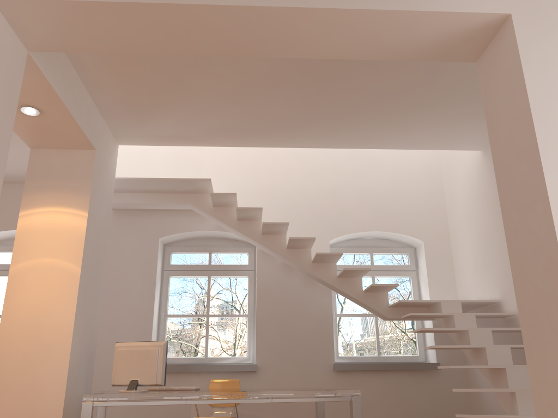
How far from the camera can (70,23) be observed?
121 inches

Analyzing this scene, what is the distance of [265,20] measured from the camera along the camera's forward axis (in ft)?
10.00

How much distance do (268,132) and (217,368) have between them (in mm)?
2918

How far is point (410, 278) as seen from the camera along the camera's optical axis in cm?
682

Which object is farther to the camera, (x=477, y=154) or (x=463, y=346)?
(x=477, y=154)

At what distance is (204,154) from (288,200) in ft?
4.51

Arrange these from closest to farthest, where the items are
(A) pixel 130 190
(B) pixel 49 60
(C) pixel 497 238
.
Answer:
(B) pixel 49 60
(C) pixel 497 238
(A) pixel 130 190

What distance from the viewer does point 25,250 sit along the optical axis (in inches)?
173

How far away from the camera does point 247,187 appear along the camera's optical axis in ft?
22.2

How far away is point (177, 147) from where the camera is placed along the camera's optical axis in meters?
6.92

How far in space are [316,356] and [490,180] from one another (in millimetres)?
2976

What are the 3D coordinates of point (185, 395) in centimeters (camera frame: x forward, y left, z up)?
(382, 74, -148)

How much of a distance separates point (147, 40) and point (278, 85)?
1.50m

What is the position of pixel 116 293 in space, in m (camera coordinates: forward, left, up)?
(6.21, 2.08, -1.08)

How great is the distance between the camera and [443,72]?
4265 mm

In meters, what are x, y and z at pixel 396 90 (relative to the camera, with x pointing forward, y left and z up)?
(4.52, -1.10, 1.11)

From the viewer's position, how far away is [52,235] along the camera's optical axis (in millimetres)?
4462

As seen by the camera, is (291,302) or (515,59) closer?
(515,59)

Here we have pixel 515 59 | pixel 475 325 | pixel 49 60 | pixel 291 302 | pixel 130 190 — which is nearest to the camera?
pixel 515 59

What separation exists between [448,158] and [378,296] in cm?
237

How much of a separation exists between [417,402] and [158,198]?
4060mm

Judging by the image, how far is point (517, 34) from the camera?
117 inches
